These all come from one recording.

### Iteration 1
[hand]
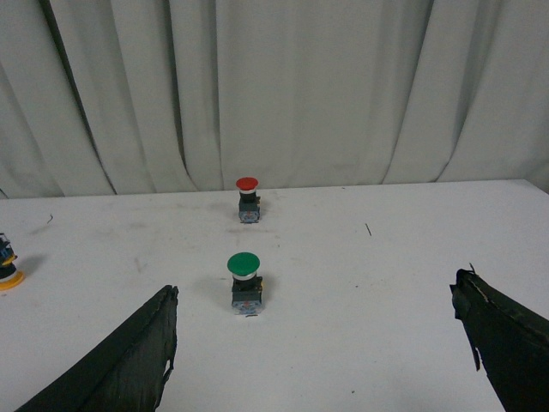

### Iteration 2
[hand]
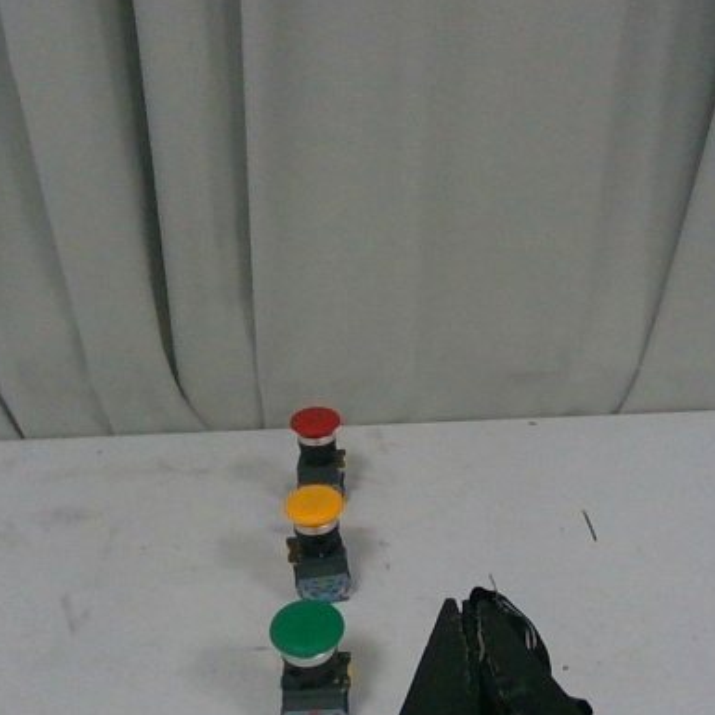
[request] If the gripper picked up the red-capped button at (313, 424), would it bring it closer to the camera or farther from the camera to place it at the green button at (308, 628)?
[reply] closer
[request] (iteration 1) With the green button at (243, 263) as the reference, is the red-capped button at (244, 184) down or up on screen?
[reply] up
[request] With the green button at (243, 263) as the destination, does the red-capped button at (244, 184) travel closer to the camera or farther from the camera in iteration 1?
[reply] closer
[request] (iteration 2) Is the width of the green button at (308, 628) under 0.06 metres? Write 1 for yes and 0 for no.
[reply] 1
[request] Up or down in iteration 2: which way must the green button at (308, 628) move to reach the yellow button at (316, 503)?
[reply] up
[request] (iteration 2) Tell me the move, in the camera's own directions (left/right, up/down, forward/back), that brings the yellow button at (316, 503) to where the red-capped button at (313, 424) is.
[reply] 0.010 metres to the left, 0.053 metres up, 0.089 metres forward
